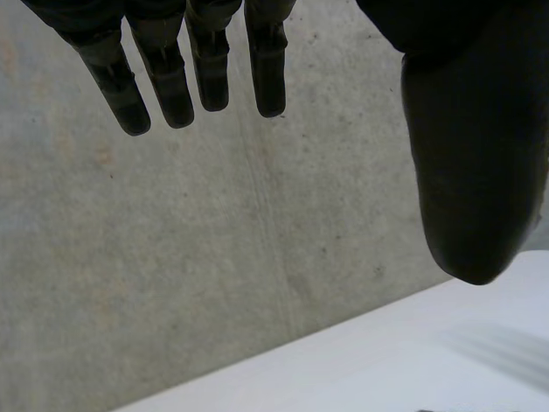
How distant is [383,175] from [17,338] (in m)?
0.714

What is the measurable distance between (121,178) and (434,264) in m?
0.667

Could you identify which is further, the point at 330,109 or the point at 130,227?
the point at 330,109

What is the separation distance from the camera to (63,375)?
1.763 ft

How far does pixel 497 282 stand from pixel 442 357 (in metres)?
0.302

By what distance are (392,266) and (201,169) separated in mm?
445

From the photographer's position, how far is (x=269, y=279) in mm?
648

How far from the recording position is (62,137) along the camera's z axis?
0.548m

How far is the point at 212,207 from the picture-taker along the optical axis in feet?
2.031

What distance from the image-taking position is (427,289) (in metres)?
0.750

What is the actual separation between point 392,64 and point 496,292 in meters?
0.518

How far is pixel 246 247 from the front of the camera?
0.636 meters

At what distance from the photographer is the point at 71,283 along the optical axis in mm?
545

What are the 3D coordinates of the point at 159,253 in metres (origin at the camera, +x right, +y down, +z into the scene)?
(-0.197, 0.081, 0.588)

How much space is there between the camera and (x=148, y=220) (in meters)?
0.584

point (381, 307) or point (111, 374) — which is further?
point (381, 307)

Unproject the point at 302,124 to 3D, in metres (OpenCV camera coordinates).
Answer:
(0.054, -0.160, 0.678)

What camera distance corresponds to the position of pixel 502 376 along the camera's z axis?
0.449 m

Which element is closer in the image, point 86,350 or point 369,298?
point 86,350

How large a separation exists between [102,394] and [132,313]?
0.135 meters

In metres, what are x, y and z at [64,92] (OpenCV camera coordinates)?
(-0.339, -0.183, 0.550)
